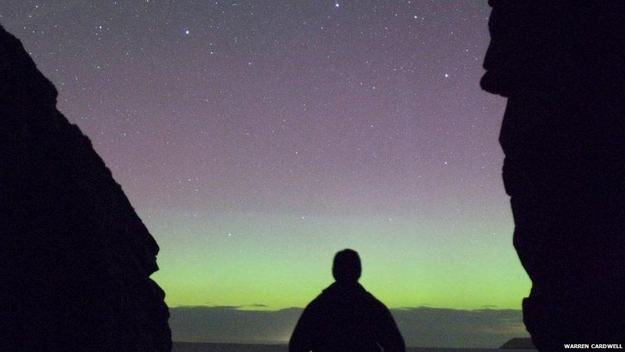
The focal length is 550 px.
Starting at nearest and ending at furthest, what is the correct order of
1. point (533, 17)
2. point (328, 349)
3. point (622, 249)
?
point (328, 349) → point (622, 249) → point (533, 17)

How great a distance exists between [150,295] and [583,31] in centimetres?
1713

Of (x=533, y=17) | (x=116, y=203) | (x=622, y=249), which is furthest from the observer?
(x=116, y=203)

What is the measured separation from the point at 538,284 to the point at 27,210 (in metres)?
13.9

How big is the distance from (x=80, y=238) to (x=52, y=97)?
419cm

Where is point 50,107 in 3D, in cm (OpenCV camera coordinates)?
(-737, -193, 1541)

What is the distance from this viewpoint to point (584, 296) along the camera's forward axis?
12.6m

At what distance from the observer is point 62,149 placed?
50.5 ft

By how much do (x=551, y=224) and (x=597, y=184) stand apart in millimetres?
1770

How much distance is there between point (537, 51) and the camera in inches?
563

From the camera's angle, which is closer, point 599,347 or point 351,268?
point 351,268

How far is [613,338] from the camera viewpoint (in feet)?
38.2

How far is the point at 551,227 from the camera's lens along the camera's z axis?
1395 cm

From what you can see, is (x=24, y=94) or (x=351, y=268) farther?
(x=24, y=94)

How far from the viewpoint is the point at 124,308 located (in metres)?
16.3

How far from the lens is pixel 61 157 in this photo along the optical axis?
15.4m

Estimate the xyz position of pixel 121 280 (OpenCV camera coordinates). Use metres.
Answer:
(-5.83, 3.19, 16.77)

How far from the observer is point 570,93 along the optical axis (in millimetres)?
12914

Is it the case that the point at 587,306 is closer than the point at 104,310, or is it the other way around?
the point at 587,306

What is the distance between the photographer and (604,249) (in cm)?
1218

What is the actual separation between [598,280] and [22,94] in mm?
14877

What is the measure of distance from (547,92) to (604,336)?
228 inches

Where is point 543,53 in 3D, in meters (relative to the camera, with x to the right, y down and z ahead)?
(5.92, -3.13, 14.02)
